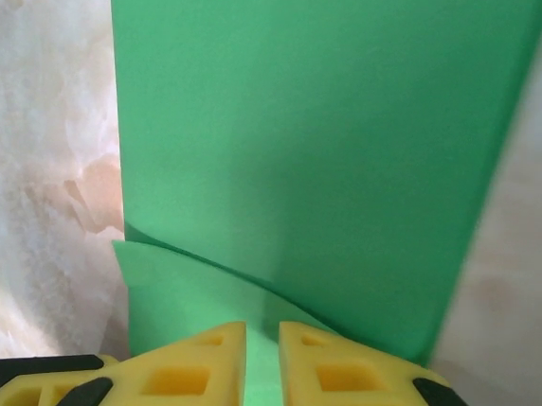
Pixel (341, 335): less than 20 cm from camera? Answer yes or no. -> Yes
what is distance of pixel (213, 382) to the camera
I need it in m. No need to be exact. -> 0.06 m
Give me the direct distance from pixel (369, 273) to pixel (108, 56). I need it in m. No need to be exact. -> 0.10 m
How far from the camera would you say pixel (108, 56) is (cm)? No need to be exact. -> 11 cm
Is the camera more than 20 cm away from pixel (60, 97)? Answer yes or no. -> No
